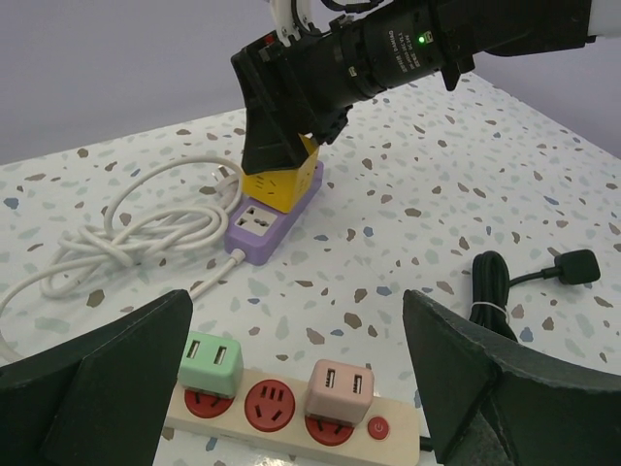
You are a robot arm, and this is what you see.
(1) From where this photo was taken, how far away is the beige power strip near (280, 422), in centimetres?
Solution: Depth: 26.5 cm.
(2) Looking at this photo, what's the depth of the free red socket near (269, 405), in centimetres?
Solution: I'd estimate 27.1 cm.
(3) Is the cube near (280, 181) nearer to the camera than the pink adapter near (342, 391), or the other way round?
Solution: That would be the pink adapter.
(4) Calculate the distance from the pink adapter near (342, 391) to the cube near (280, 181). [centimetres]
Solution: About 20.7 cm apart.
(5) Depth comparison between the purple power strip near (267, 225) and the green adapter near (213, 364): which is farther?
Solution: The purple power strip, it's more distant.
